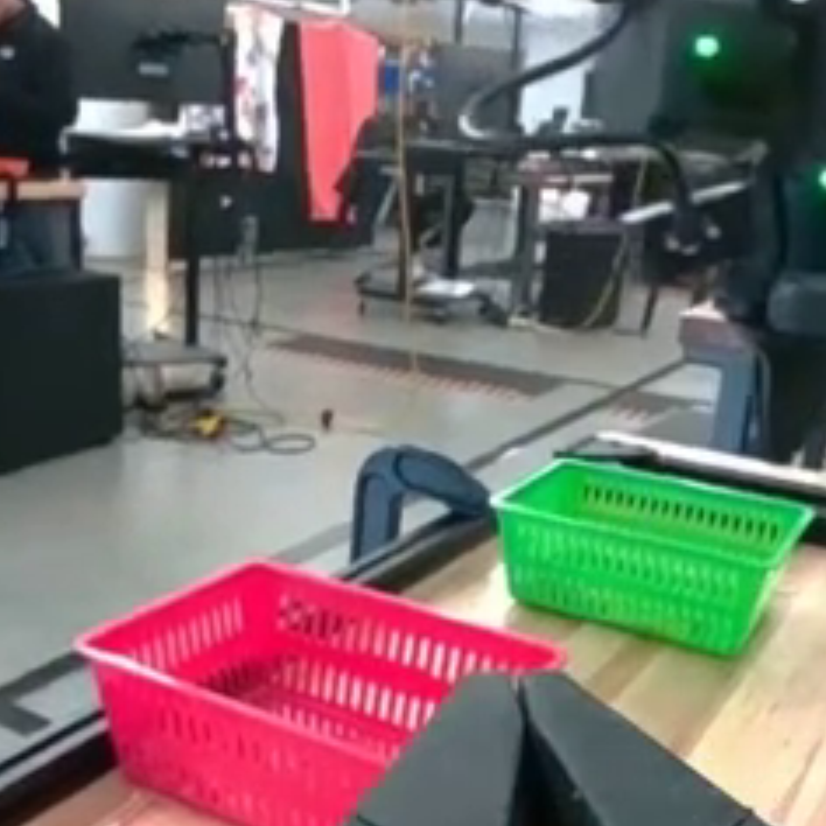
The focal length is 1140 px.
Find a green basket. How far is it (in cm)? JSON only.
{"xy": [649, 554], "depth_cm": 56.7}
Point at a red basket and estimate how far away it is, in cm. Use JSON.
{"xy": [278, 677], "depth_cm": 48.9}
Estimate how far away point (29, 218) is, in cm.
368.6
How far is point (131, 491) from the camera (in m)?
3.436
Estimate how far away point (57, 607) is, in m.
2.637
